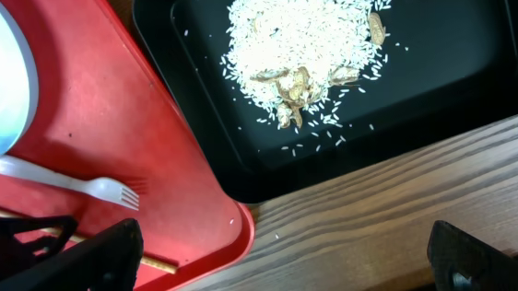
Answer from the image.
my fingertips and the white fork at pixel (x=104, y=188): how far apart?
27 centimeters away.

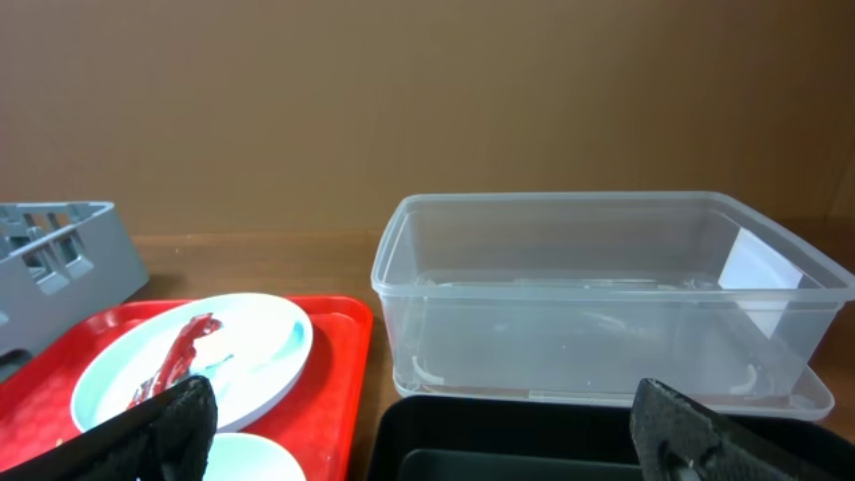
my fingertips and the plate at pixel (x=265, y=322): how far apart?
36 centimeters away.

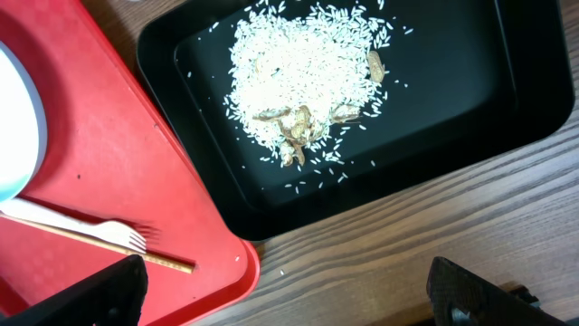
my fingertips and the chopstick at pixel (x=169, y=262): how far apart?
25 centimeters away.

